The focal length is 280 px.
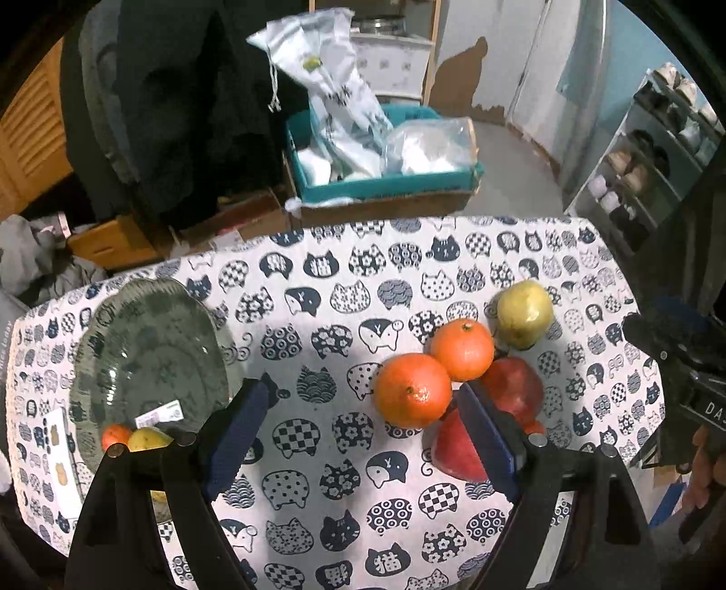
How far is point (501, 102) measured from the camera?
4.126ft

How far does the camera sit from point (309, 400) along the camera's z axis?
9.06 inches

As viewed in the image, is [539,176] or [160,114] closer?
[160,114]

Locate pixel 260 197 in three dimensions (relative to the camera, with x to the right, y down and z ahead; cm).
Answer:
(-26.6, -28.8, 66.7)

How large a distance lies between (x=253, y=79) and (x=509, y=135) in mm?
1669

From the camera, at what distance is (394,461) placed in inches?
8.85

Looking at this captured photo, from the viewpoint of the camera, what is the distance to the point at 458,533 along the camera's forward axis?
0.180 meters

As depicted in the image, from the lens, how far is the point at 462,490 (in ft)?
0.700

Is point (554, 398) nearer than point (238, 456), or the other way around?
point (238, 456)

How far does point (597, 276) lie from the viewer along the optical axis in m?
0.340

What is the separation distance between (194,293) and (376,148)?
1.301 ft

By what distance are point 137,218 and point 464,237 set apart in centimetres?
78.6

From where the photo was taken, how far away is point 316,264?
0.304m

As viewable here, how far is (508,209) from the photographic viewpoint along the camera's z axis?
975mm

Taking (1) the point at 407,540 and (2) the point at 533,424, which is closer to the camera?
(1) the point at 407,540

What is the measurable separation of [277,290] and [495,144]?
1573 mm

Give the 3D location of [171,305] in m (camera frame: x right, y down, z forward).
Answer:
(-0.224, -0.001, 0.274)

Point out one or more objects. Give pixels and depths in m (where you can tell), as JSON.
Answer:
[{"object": "glass plate", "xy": [150, 345]}, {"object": "cat-print cloth", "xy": [345, 282], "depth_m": 0.302}]
